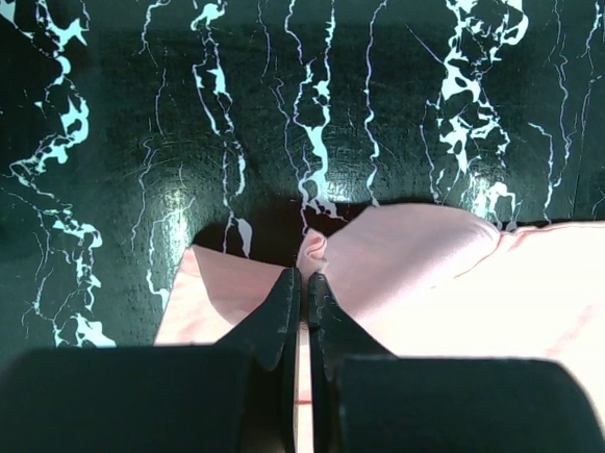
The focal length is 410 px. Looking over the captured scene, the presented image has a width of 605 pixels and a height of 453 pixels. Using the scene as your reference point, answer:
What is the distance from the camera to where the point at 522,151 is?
0.283 m

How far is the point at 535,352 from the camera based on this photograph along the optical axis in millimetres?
317

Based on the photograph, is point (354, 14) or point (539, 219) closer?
point (354, 14)

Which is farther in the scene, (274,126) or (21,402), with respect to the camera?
(274,126)

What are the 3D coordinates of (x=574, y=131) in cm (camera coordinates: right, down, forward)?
(19.5, -6.8, 28.4)

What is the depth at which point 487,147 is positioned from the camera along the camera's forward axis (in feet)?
0.920

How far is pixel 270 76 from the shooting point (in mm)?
256

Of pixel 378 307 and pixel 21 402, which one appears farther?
pixel 378 307

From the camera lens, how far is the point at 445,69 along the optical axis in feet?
0.871

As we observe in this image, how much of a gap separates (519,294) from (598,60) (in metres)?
0.173

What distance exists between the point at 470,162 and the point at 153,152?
0.213 m

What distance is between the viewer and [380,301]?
29.1 centimetres

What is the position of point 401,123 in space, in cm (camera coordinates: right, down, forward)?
(6.6, -6.9, 27.1)

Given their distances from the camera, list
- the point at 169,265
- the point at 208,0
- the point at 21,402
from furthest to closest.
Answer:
the point at 169,265 > the point at 208,0 > the point at 21,402

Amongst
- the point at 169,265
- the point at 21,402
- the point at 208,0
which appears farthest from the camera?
the point at 169,265

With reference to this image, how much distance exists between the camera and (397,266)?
28.7cm

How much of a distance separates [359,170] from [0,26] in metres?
0.229

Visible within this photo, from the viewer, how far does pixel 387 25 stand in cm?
25.6

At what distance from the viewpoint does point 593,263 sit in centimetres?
30.3

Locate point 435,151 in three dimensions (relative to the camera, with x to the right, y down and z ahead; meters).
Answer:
(0.092, -0.052, 0.277)

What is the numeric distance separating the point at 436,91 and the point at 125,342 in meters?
0.275

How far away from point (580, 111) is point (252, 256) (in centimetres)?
25.3

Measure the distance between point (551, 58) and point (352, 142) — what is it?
148 mm
